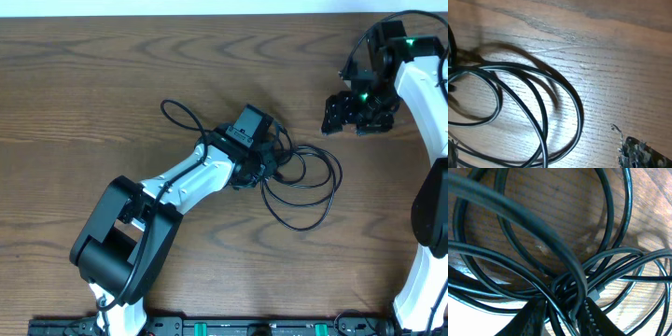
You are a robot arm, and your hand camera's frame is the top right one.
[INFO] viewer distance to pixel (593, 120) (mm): 198
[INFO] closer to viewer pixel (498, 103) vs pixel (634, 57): pixel (634, 57)
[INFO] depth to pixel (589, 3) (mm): 155
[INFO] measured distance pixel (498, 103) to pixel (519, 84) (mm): 30
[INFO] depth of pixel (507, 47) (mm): 180
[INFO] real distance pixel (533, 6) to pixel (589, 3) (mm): 41
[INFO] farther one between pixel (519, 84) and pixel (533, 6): pixel (519, 84)
